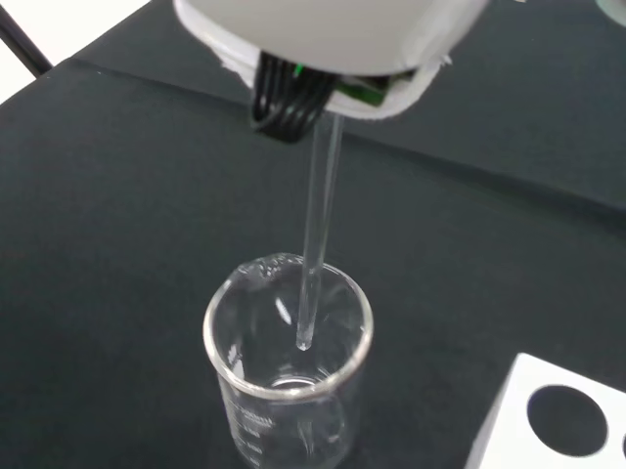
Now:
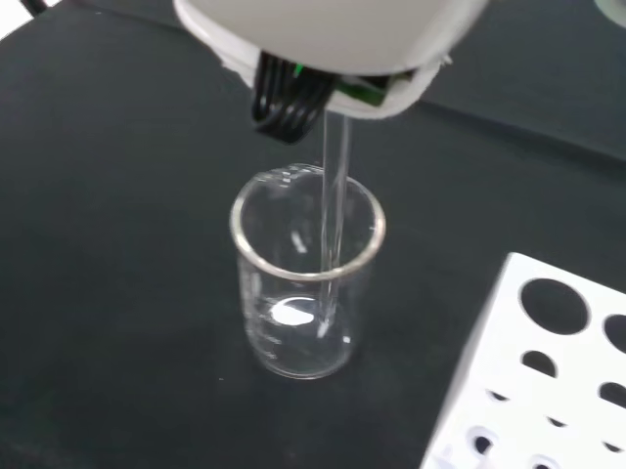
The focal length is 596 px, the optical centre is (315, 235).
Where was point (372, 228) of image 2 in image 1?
[361, 328]
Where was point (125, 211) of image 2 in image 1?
[112, 289]
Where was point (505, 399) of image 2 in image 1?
out of view
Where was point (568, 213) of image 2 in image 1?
[589, 281]
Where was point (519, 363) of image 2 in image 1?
out of view
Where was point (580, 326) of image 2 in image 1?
[597, 446]
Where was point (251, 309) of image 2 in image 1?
[232, 414]
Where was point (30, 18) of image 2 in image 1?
[33, 79]
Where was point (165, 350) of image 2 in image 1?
[145, 450]
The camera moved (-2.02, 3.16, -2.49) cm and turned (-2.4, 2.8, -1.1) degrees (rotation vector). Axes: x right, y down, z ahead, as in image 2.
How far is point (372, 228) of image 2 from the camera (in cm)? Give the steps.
In image 1: (361, 328)
Lens distortion: small
Without the rotation = (361, 328) rotated by (2.4, -2.8, 1.1) degrees = (330, 303)
Disparity in y = 303 - 228 = 75 px
Pixels from centre = 303 - 235 = 68 px
Depth = (focal length * move down - pixels from centre * move ahead) / disparity = (596 * 3.16 - 68 * (-2.49)) / 75 = (1883.36 - (-169.32)) / 75 = 2052.68 / 75 = 27.4 cm
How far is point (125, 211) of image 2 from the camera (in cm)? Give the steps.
In image 1: (112, 289)
Lens distortion: small
Without the rotation = (112, 289) rotated by (2.4, -2.8, 1.1) degrees = (79, 260)
Disparity in y = 260 - 211 = 49 px
Pixels from centre = 260 - 235 = 25 px
Depth = (focal length * move down - pixels from centre * move ahead) / disparity = (596 * 3.16 - 25 * (-2.49)) / 49 = (1883.36 - (-62.25)) / 49 = 1945.61 / 49 = 39.7 cm
